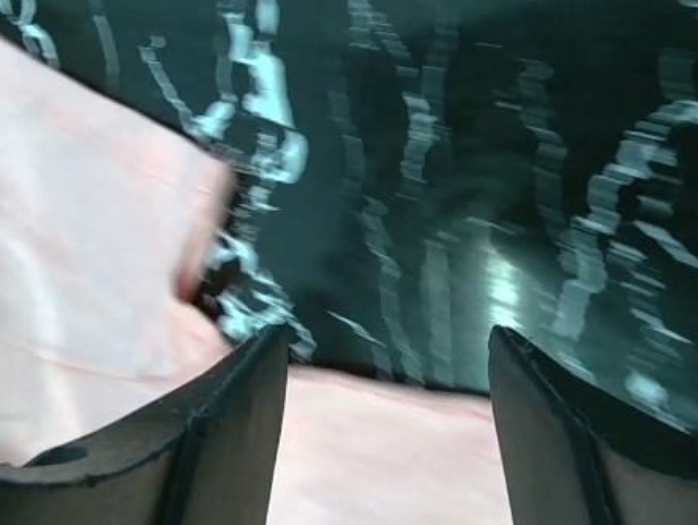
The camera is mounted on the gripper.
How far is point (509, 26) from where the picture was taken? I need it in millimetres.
About 180 mm

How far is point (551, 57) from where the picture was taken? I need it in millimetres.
About 175 mm

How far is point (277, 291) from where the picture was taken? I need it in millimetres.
About 251 mm

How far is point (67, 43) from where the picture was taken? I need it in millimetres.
About 292 mm

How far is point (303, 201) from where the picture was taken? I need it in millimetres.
About 235 mm

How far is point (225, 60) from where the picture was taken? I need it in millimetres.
About 243 mm

